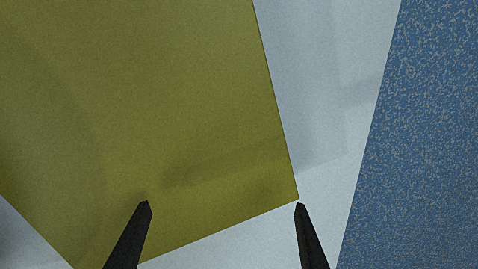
How far ahead of the fingertips, along the approach axis, is the box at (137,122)? Roughly is fine.
Answer: 19 mm
If the hand keeps moving straight where it points, how far until the fingertips are level with point (231,56)? Roughly is fine.
Answer: 35 mm
pointing line of jaws within 40 mm of the box
Yes or no?
Answer: no
